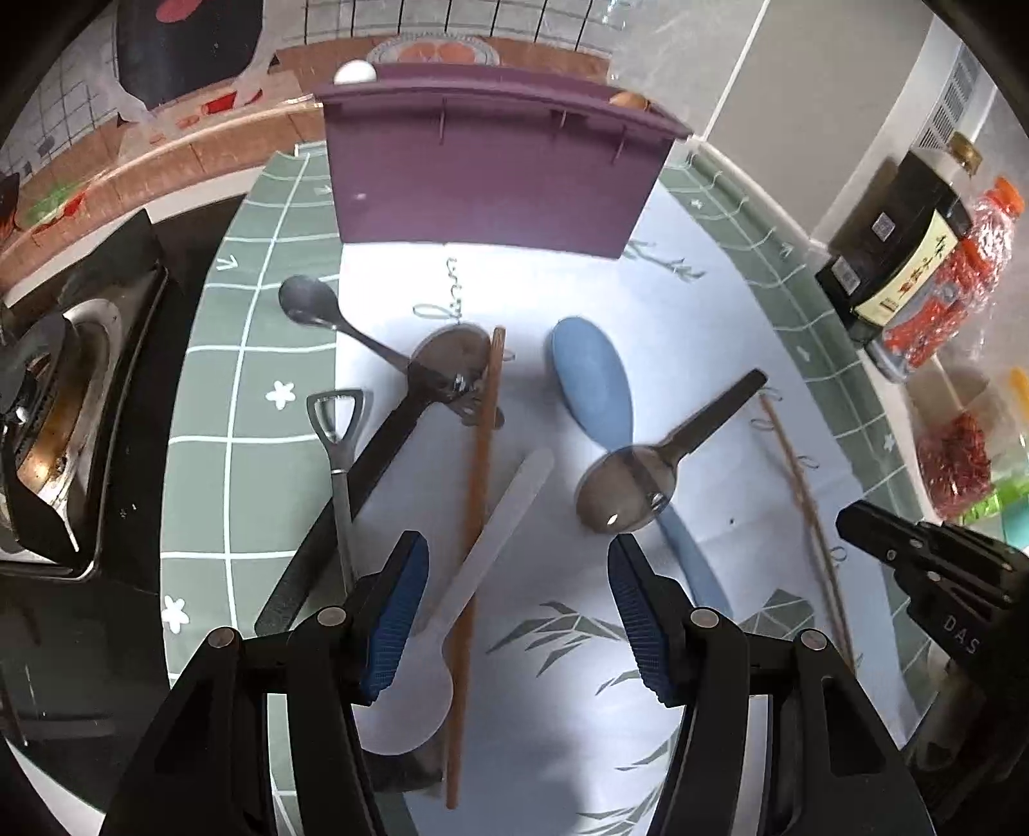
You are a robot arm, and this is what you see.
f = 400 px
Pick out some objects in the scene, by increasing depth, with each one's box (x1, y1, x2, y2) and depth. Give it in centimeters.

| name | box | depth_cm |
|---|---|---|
| white plastic spoon | [353, 449, 554, 755] | 10.1 |
| wooden chopstick | [446, 327, 505, 810] | 12.4 |
| purple plastic bin | [316, 64, 690, 258] | 16.0 |
| dark translucent ladle | [576, 370, 767, 535] | 16.1 |
| blue spoon | [549, 318, 733, 618] | 16.8 |
| black spoon | [278, 275, 411, 374] | 17.7 |

